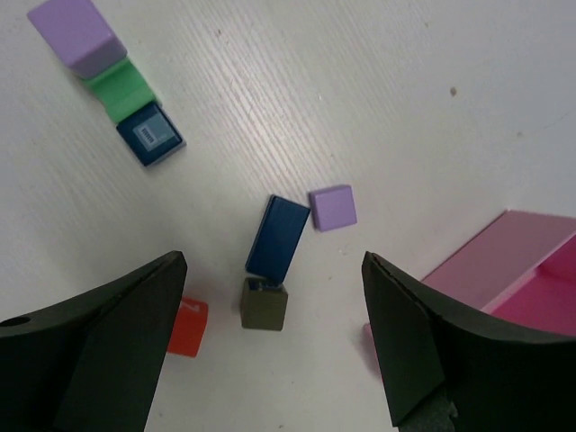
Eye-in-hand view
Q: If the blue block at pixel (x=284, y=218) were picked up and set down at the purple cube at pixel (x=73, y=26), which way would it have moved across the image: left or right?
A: left
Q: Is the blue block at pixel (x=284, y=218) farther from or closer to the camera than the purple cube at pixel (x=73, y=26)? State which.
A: farther
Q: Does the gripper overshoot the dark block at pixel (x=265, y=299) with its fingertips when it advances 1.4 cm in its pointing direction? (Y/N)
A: N
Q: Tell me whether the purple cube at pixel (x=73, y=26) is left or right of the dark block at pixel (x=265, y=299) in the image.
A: left
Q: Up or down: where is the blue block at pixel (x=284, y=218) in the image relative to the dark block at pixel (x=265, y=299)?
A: up
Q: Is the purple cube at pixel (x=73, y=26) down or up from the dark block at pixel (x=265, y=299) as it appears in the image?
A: up
